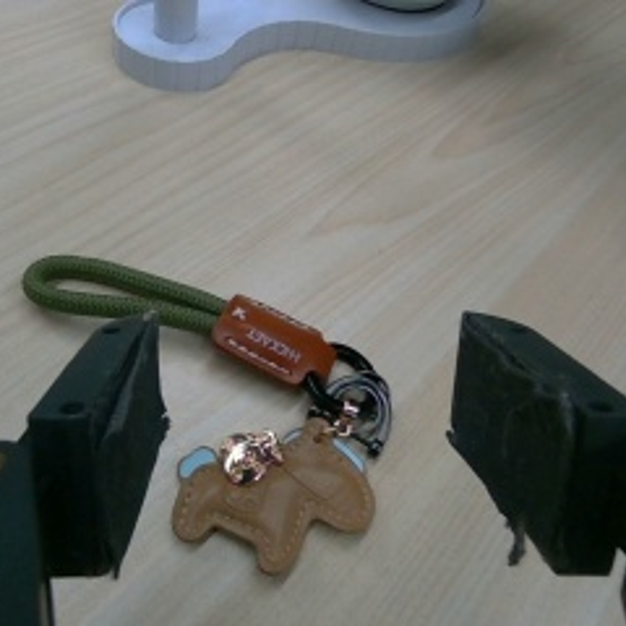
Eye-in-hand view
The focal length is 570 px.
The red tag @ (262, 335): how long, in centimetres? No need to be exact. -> approximately 4 centimetres
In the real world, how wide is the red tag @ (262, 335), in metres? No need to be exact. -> approximately 0.02 metres
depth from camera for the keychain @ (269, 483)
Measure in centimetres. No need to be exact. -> approximately 16 centimetres
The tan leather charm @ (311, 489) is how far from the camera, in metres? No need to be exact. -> approximately 0.16 metres
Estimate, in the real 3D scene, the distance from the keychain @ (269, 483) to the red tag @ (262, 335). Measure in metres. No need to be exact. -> approximately 0.05 metres
